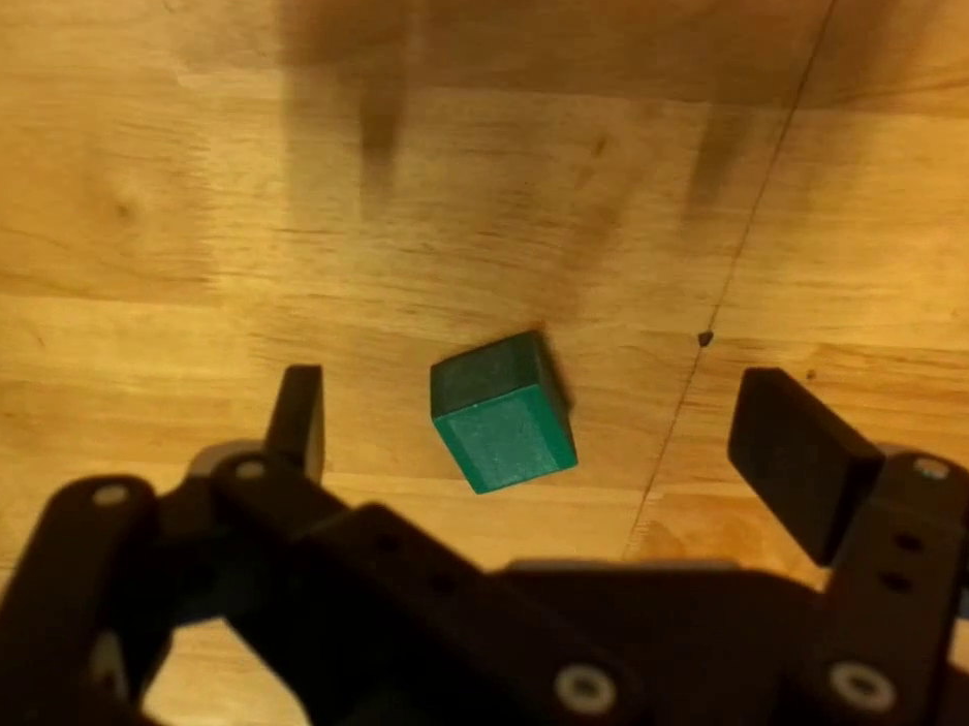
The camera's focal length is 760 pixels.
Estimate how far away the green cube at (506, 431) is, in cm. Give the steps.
Actual size ≈ 4.7 cm
Opposite edges: (479, 348), (523, 480)
Size in the image = √((523 − 479)² + (480 − 348)²) = 139 px
Depth = focal length × actual size / size in the image = 760 × 4.7 / 139 = 25.7 cm
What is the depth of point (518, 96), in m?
0.209
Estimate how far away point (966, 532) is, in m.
0.094
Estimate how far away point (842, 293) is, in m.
0.241
